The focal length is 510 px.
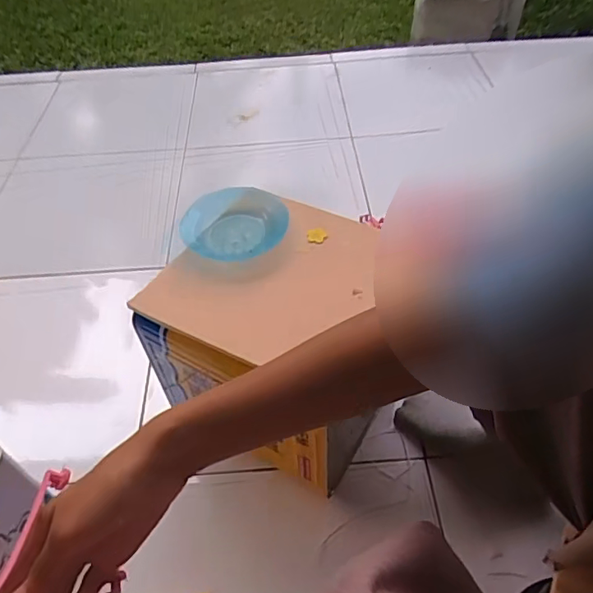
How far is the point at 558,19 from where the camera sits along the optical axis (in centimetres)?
173.6

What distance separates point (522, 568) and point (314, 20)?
2090 millimetres

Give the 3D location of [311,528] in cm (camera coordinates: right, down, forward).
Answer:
(1.9, 28.6, 63.0)

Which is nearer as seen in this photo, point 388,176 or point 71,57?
point 388,176

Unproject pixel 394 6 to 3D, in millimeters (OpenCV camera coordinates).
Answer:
(422, -1247, 2198)

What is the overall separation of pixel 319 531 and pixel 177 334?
11.96 inches

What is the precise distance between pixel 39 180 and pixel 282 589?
97.6 centimetres

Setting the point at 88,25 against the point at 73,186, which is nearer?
the point at 73,186

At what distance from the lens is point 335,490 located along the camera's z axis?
653 mm

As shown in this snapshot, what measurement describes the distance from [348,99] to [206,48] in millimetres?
1072

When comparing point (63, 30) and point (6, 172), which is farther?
point (63, 30)

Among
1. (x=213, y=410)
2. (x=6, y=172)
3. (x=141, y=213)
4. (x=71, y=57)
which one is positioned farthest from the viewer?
(x=71, y=57)

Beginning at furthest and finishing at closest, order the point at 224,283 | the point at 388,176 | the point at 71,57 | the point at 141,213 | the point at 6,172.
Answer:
the point at 71,57 > the point at 388,176 > the point at 141,213 > the point at 6,172 > the point at 224,283

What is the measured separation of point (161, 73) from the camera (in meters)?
1.363

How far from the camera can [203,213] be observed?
611 mm

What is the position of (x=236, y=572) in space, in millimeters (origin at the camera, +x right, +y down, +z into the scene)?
(-70, 324, 601)

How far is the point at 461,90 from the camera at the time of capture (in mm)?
1360

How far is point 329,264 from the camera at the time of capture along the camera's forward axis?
0.605 meters

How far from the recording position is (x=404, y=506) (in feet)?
2.126

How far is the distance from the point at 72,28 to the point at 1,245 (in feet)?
4.254

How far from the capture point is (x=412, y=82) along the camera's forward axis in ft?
4.412

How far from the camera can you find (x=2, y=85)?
1.388 m

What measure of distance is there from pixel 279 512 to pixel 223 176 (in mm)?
848
